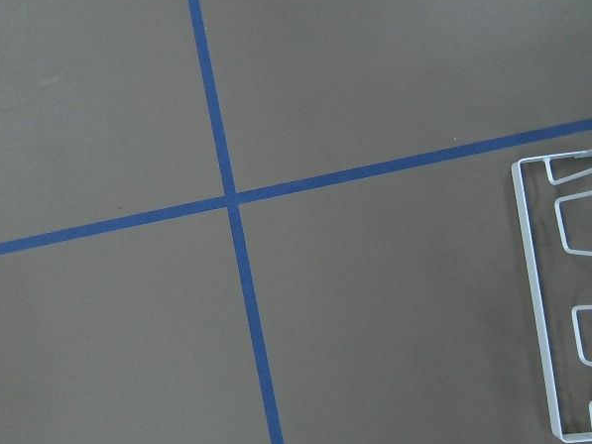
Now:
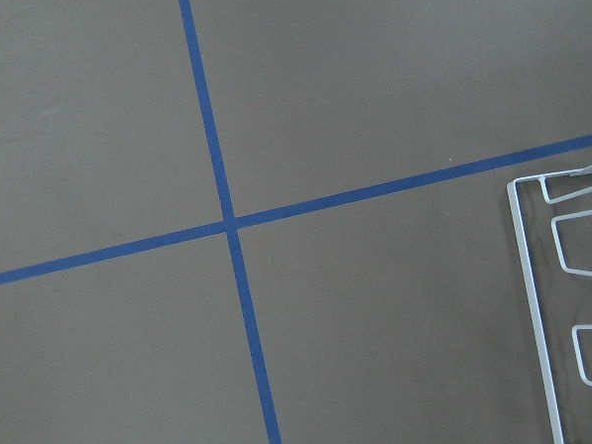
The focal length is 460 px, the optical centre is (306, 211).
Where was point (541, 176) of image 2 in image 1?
[546, 157]
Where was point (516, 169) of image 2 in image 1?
[521, 150]
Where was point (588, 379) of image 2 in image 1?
[586, 359]
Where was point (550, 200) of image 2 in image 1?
[554, 181]
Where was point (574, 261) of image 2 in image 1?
[576, 241]
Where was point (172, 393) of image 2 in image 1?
[169, 368]
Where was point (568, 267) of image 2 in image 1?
[570, 247]
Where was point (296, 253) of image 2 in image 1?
[298, 229]
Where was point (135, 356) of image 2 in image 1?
[133, 330]
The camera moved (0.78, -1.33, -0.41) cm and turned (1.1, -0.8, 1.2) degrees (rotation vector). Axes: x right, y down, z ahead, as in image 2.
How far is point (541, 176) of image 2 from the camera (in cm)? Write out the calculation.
Same point in image 1: (546, 157)
Lens distortion: small
Corrected for the turn = (546, 157) rotated by (-1.1, 0.8, -1.2) degrees = (553, 160)
Parallax in y = 160 − 176 = -16 px
Pixels from centre = 160 − 211 = -51 px
Depth = (focal length × move down − pixels from centre × move ahead) / parallax = (460 × (-1.33) − (-51) × (-0.41)) / (-16) = (-611.8 − 20.91) / (-16) = -632.71 / (-16) = 39.5 cm
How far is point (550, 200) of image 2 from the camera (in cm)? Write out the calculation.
Same point in image 1: (554, 181)
Lens distortion: small
Corrected for the turn = (554, 181) rotated by (-1.1, 0.8, -1.2) degrees = (561, 184)
Parallax in y = 184 − 200 = -16 px
Pixels from centre = 184 − 211 = -27 px
Depth = (focal length × move down − pixels from centre × move ahead) / parallax = (460 × (-1.33) − (-27) × (-0.41)) / (-16) = (-611.8 − 11.07) / (-16) = -622.87 / (-16) = 38.9 cm
